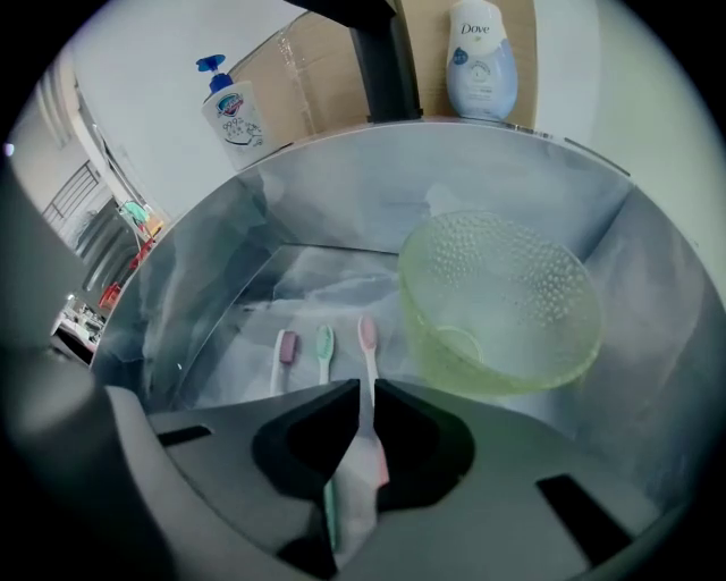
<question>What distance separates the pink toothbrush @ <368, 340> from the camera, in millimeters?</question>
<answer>149mm</answer>
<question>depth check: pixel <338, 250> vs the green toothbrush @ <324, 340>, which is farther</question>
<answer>pixel <338, 250></answer>
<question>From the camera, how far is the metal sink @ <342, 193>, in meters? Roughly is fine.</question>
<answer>0.16m</answer>
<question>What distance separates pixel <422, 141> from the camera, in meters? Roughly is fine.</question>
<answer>0.09m</answer>
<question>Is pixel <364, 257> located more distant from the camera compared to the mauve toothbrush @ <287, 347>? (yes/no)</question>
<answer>yes</answer>
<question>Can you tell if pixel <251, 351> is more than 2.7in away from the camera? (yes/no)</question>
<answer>yes</answer>
